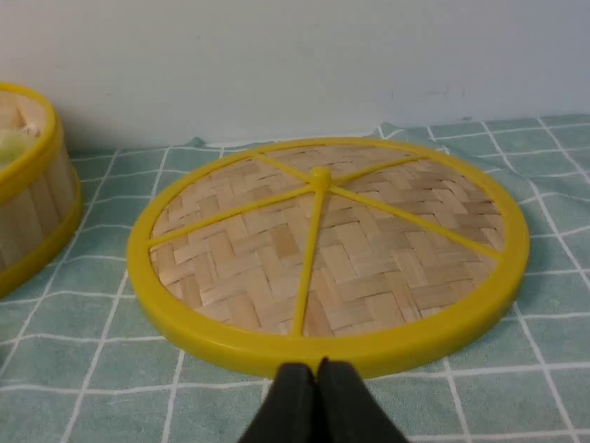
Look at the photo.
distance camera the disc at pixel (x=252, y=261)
Around 14.5in.
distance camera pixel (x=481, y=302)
Around 13.0in.
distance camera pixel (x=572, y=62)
Around 21.2in.
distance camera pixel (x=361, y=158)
Around 18.3in.
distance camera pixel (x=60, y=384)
Around 13.1in.
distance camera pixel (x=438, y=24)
Around 20.5in.
